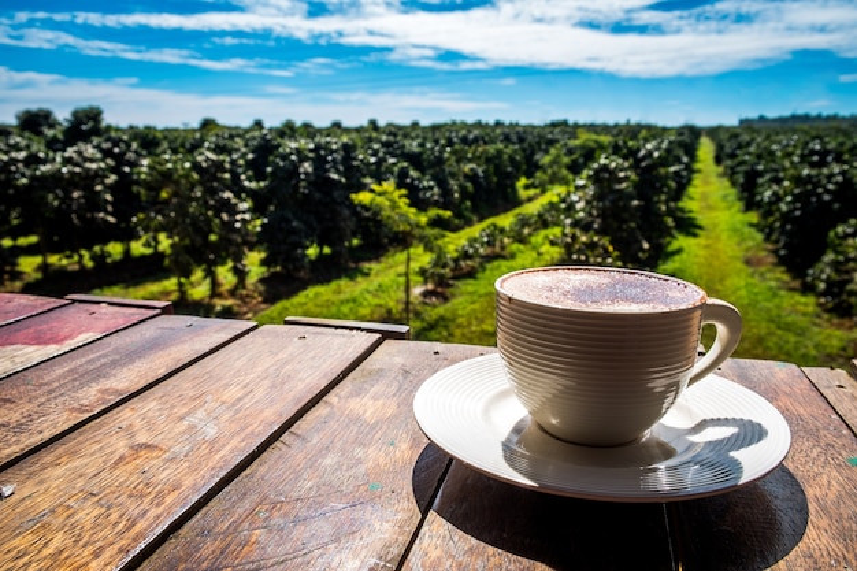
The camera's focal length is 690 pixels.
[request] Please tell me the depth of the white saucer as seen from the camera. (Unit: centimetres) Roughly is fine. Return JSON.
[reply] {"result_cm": 28}
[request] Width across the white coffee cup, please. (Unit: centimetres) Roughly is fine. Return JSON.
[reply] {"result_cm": 10}
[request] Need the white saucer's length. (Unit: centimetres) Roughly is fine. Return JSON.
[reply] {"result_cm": 16}
